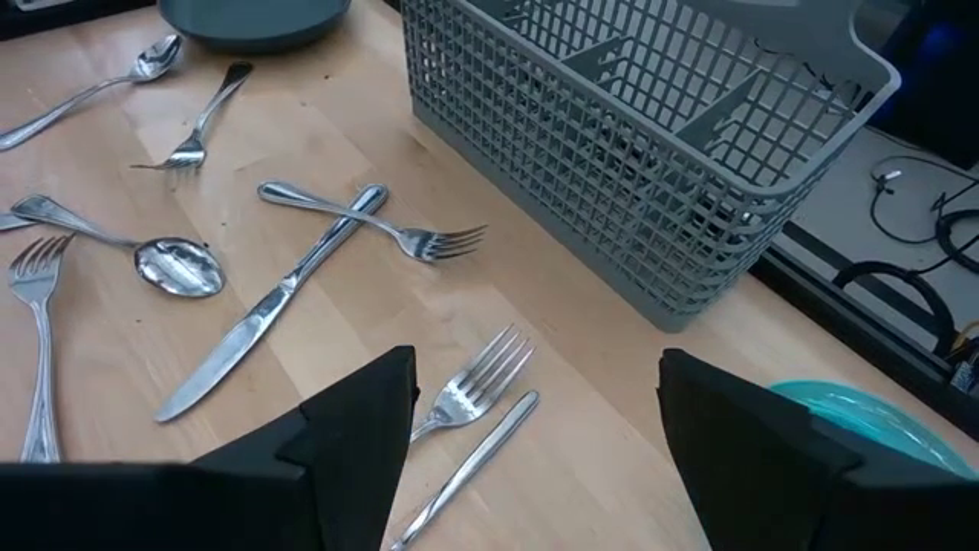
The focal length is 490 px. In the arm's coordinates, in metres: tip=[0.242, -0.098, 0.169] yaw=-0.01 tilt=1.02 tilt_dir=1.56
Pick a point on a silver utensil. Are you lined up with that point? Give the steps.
Silver utensil: pixel (426, 245)
Going straight down, the gripper lands at: (512, 526)
Error right in the picture ~ -0.059 m
Error up in the picture ~ 0.182 m
Picture right, in the arm's axes = (cos(yaw), sin(yaw)) = (cos(-0.01), sin(-0.01)) = (1.000, -0.010)
Picture up, in the arm's axes = (-sin(yaw), cos(yaw)) = (0.010, 1.000)
Move = error right * picture right + error up * picture up = -0.059 * (1.000, -0.010) + 0.182 * (0.010, 1.000) = (-0.057, 0.183) m
Goal = tip + move = (0.242, -0.098) + (-0.057, 0.183) = (0.185, 0.085) m
Distance to move = sqrt((-0.057)**2 + 0.183**2) = 0.192 m
Lined up (within 0.02 m)? 0.192 >= 0.02, so no
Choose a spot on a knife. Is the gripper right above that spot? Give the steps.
Knife: pixel (253, 326)
Going straight down, the gripper lands at: (512, 526)
Error right in the picture ~ -0.160 m
Error up in the picture ~ 0.110 m
Picture right, in the arm's axes = (cos(yaw), sin(yaw)) = (cos(-0.01), sin(-0.01)) = (1.000, -0.010)
Picture up, in the arm's axes = (-sin(yaw), cos(yaw)) = (0.010, 1.000)
Move = error right * picture right + error up * picture up = -0.160 * (1.000, -0.010) + 0.110 * (0.010, 1.000) = (-0.159, 0.112) m
Goal = tip + move = (0.242, -0.098) + (-0.159, 0.112) = (0.083, 0.014) m
Distance to move = sqrt((-0.159)**2 + 0.112**2) = 0.194 m
Lined up (within 0.02 m)? 0.194 >= 0.02, so no
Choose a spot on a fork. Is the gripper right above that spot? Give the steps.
Fork: pixel (32, 274)
Going straight down, the gripper lands at: (512, 526)
Error right in the picture ~ -0.308 m
Error up in the picture ~ 0.141 m
Picture right, in the arm's axes = (cos(yaw), sin(yaw)) = (cos(-0.01), sin(-0.01)) = (1.000, -0.010)
Picture up, in the arm's axes = (-sin(yaw), cos(yaw)) = (0.010, 1.000)
Move = error right * picture right + error up * picture up = -0.308 * (1.000, -0.010) + 0.141 * (0.010, 1.000) = (-0.307, 0.144) m
Goal = tip + move = (0.242, -0.098) + (-0.307, 0.144) = (-0.065, 0.046) m
Distance to move = sqrt((-0.307)**2 + 0.144**2) = 0.339 m
Lined up (within 0.02 m)? 0.339 >= 0.02, so no
